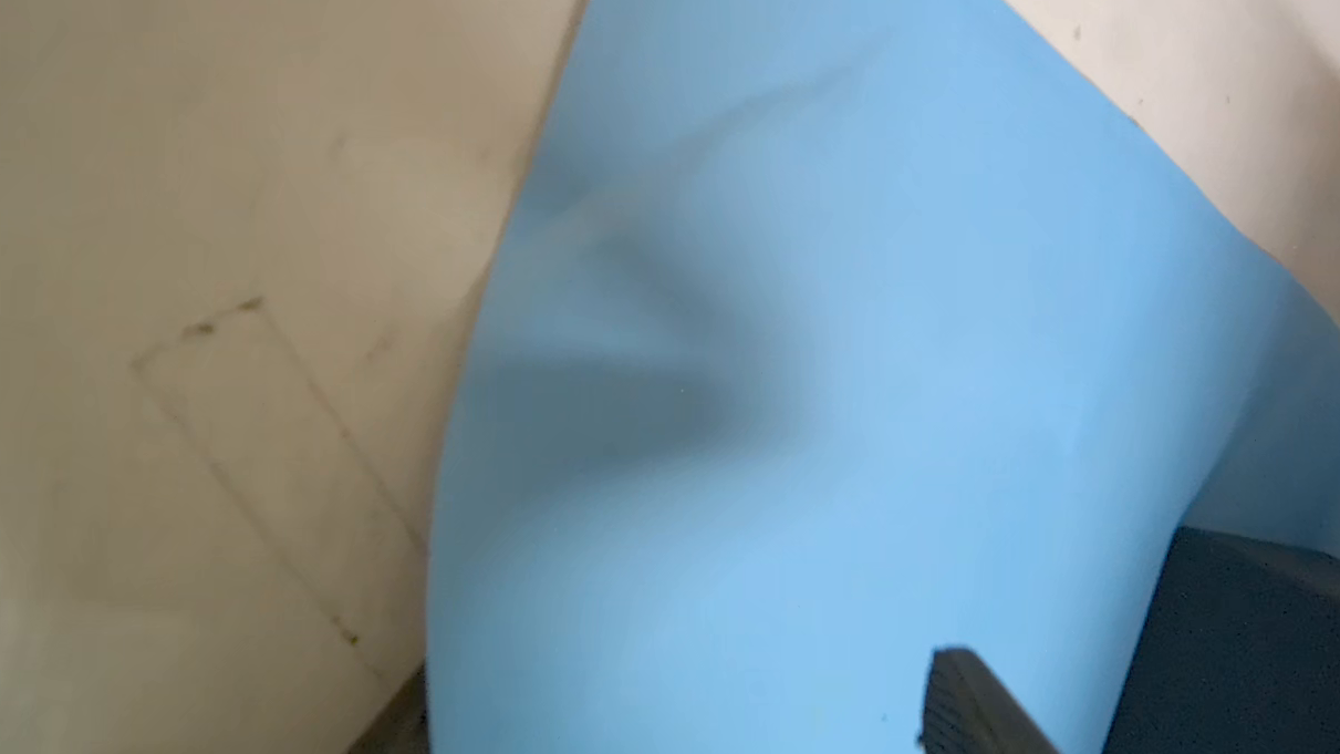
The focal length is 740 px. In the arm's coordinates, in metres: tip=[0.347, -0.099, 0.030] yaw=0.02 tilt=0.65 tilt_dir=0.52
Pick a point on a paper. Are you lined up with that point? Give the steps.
Paper: pixel (882, 357)
Where the gripper would land if lowered vertically: (622, 609)
Error right in the picture: about 0.048 m
Error up in the picture: about 0.031 m
Picture right, in the arm's axes = (cos(yaw), sin(yaw)) = (cos(0.02), sin(0.02)) = (1.000, 0.020)
Picture up, in the arm's axes = (-sin(yaw), cos(yaw)) = (-0.020, 1.000)
Move = error right * picture right + error up * picture up = 0.048 * (1.000, 0.020) + 0.031 * (-0.020, 1.000) = (0.047, 0.032) m
Goal = tip + move = (0.347, -0.099) + (0.047, 0.032) = (0.394, -0.067) m
Distance to move = sqrt(0.047^2 + 0.032^2) = 0.057 m
Lined up (within 0.02 m)? 0.057 >= 0.02, so no
